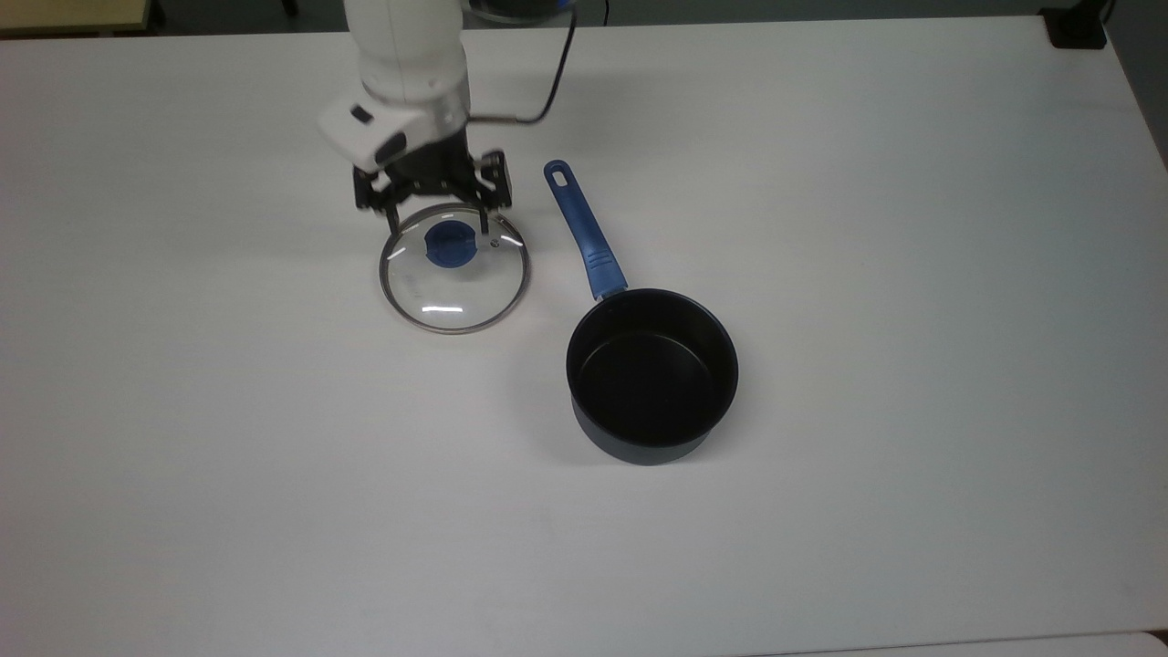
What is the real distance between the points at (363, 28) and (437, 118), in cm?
9.6
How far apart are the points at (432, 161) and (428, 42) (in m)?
0.13
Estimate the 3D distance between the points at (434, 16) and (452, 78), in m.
0.07
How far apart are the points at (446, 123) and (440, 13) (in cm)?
10.6
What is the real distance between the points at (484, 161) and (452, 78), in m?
0.13
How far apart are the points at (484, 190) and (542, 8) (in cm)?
20.4
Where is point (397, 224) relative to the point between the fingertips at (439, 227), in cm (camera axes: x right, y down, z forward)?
-4.1, -0.2, -1.2
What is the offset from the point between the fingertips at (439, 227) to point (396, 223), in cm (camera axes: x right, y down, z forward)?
-4.2, -0.3, -1.2
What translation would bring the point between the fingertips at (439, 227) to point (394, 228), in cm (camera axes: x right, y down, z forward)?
-4.3, 0.3, -1.8
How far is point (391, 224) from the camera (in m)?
0.83
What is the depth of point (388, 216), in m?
0.82
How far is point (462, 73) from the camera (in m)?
0.67
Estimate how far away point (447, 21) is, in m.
0.60
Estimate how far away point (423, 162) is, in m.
0.72
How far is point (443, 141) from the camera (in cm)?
70.6
